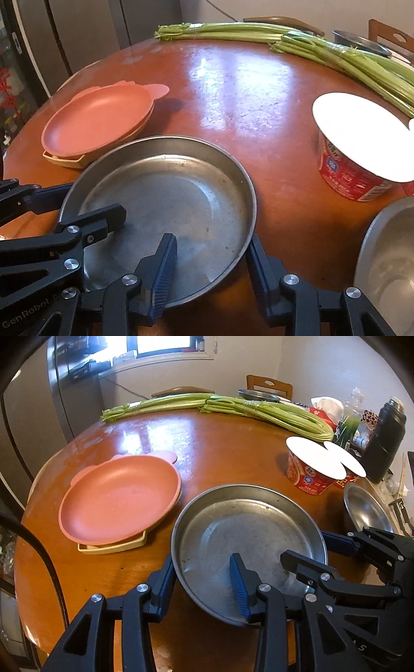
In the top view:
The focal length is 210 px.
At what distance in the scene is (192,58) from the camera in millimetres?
390

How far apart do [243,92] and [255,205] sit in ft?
0.638

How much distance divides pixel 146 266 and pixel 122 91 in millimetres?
243

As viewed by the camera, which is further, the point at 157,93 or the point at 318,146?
the point at 157,93

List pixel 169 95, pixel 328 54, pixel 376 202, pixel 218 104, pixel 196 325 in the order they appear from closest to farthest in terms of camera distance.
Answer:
1. pixel 196 325
2. pixel 376 202
3. pixel 218 104
4. pixel 169 95
5. pixel 328 54

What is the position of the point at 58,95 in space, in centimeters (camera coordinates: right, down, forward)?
(-35.6, -18.3, 39.2)

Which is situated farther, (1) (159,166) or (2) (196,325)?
(1) (159,166)

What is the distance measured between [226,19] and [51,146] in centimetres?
136.3

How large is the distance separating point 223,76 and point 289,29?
0.265 meters

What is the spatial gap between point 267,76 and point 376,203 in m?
0.247

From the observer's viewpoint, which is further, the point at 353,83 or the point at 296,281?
the point at 353,83

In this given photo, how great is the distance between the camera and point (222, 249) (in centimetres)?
12.5

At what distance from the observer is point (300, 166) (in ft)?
0.585

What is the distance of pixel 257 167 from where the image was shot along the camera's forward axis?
7.17 inches

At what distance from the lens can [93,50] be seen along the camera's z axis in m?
0.835

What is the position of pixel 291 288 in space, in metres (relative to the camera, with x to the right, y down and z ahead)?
(0.032, 0.046, 0.067)

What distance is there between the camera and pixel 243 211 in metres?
0.138

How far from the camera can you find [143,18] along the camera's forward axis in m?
0.856

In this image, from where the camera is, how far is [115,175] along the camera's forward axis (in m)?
0.170

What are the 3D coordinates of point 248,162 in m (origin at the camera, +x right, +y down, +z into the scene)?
(0.037, -0.005, 0.187)

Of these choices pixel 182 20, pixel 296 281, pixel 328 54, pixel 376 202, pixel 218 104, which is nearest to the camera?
pixel 296 281

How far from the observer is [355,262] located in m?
0.114

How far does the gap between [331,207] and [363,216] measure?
3.1 centimetres
